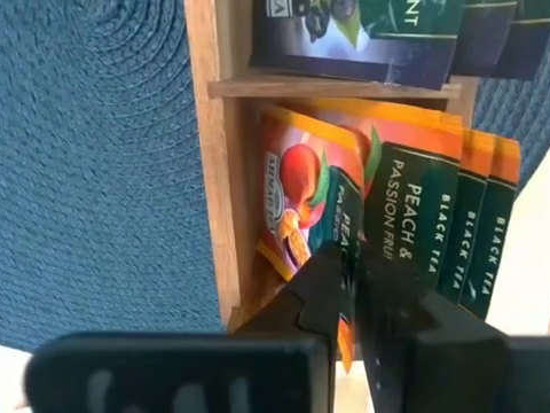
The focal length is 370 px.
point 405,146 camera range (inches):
4
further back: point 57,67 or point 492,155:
point 57,67
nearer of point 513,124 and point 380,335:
point 380,335
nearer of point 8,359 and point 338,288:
point 338,288
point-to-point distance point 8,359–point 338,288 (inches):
9
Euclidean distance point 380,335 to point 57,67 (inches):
6
